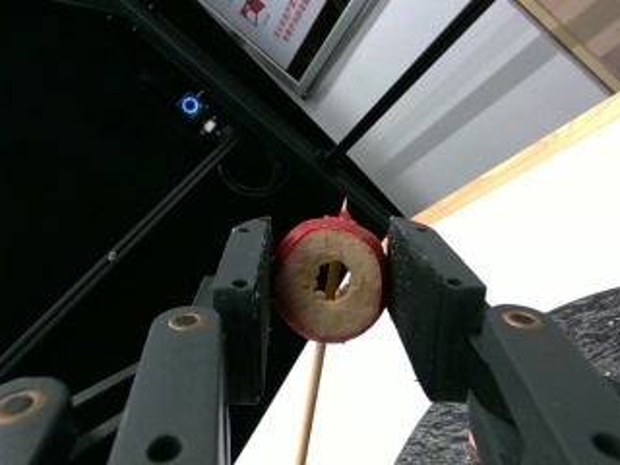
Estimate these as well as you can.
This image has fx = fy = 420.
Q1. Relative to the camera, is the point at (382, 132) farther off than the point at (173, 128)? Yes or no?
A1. Yes.

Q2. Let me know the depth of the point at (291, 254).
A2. The depth of the point at (291, 254) is 0.3 ft.

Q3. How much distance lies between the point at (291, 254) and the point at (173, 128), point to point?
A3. The point at (173, 128) lies at a distance from the point at (291, 254) of about 4.8 ft.

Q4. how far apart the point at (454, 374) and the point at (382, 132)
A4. A straight line from the point at (454, 374) to the point at (382, 132) would be 5.6 ft long.

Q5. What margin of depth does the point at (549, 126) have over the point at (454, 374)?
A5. Relative to the point at (454, 374), the point at (549, 126) is further back by 4.3 ft.

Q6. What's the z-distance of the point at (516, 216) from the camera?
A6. In this image, the depth of the point at (516, 216) is roughly 1.1 ft.

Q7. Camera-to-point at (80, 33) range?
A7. The z-distance from the camera to the point at (80, 33) is 4.5 ft.

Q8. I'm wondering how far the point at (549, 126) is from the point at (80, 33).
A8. The real-world distance between the point at (80, 33) and the point at (549, 126) is approximately 5.2 ft.

